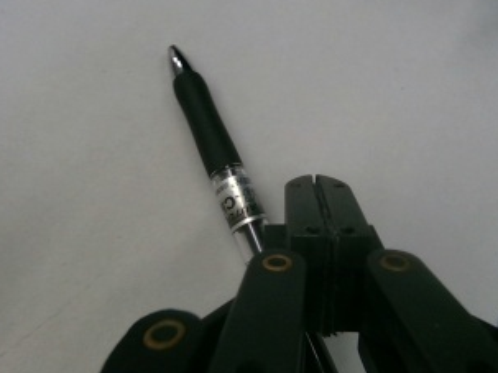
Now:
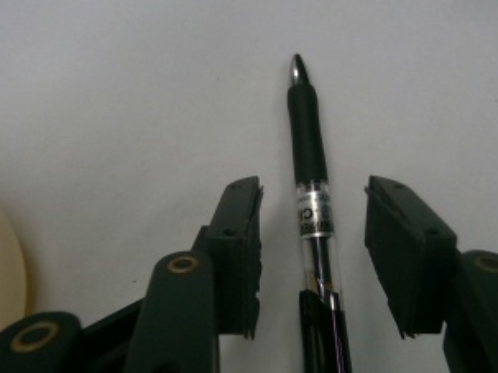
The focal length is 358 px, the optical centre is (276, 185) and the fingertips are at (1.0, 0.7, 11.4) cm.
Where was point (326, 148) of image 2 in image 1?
[232, 135]
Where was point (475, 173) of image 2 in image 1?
[382, 162]
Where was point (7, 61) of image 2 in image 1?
out of view
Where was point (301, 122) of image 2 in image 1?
[195, 109]
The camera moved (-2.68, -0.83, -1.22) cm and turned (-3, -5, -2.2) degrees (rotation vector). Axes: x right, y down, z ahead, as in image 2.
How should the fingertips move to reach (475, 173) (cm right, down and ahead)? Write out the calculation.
In image 1: (382, 162)
Lens distortion: small
Without the rotation = (382, 162) rotated by (3, 5, 2.2) degrees = (419, 147)
Parallax in x = 419 - 475 = -56 px
Pixels from centre = 419 - 276 = 143 px
Depth = (focal length * move right - pixels from centre * move ahead) / parallax = (358 * (-2.68) - 143 * (-1.22)) / (-56) = (-959.44 - (-174.46)) / (-56) = -784.98 / (-56) = 14.0 cm
Right of the camera = (x - centre x) * depth / focal length = (475 - 276) * 14.0 / 358 = 7.8 cm
Down from the camera = (y - centre y) * depth / focal length = (173 - 185) * 14.0 / 358 = -0.5 cm
Offset = (right, down, depth) - fingertips = (7.8, -0.5, 14.0) - (1.0, 0.7, 11.4) = (6.8, -1.2, 2.6) cm
Between the fingers? no
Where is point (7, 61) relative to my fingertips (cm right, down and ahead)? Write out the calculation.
In image 1: out of view, so can't triangulate
Estimated depth: about 15.3 cm
Right of the camera: about -11.7 cm
Down from the camera: about -5.4 cm
Offset = (right, down, depth) - fingertips = (-11.7, -5.4, 15.3) - (1.0, 0.7, 11.4) = (-12.7, -6.1, 3.9) cm
Between the fingers? no
